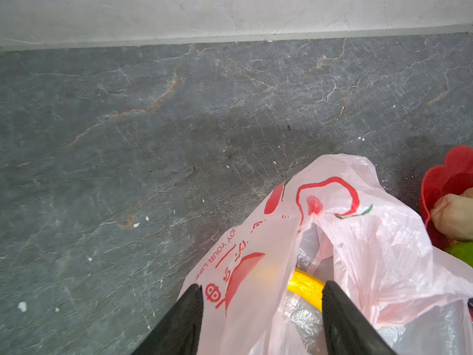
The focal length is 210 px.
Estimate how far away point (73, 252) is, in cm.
24.9
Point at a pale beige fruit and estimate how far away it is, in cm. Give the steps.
Location: (459, 214)
Edges: (458, 239), (467, 197)
Apparent size = sqrt((467 - 458)^2 + (239 - 197)^2) = 43 px
True size ≈ 5.9 cm
Depth = focal length * true size / apparent size = 210 * 5.9 / 43 = 28.8 cm
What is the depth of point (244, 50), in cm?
37.7
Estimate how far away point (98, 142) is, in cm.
28.8
